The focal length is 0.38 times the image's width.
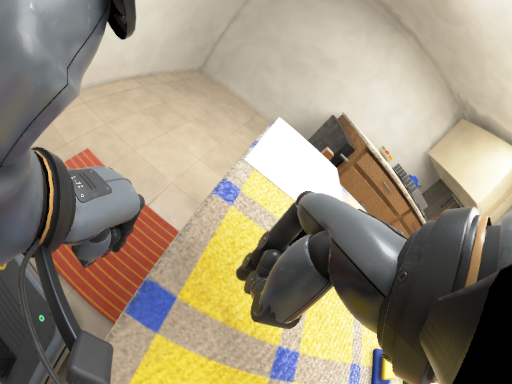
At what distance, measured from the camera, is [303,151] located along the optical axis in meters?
0.586

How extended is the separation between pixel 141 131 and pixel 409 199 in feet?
7.611

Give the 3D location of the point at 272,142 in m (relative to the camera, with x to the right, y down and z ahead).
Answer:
(0.042, -0.126, 0.481)

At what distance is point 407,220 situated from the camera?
1.508 metres

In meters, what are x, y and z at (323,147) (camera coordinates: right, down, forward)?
(0.704, -0.464, 1.901)

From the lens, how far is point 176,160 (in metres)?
1.296

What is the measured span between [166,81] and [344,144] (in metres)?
2.098

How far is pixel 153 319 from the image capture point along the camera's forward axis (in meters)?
0.124

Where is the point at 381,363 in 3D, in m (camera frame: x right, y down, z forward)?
(0.237, 0.323, 0.205)

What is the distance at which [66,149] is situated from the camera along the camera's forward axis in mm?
757

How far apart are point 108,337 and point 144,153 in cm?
129.1

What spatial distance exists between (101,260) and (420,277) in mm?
977

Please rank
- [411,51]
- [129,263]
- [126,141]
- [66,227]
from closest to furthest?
[66,227] < [129,263] < [126,141] < [411,51]

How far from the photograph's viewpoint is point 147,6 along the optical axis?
3.089ft

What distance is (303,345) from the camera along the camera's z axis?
18.5 centimetres

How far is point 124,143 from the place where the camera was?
108.2 cm

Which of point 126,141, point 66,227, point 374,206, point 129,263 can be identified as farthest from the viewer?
point 374,206

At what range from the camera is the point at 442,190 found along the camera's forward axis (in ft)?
7.225

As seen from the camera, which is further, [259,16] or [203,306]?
[259,16]

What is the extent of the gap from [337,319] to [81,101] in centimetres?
194.5

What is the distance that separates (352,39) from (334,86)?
2.682 feet

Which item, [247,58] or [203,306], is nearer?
[203,306]

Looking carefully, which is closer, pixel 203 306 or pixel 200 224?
pixel 203 306
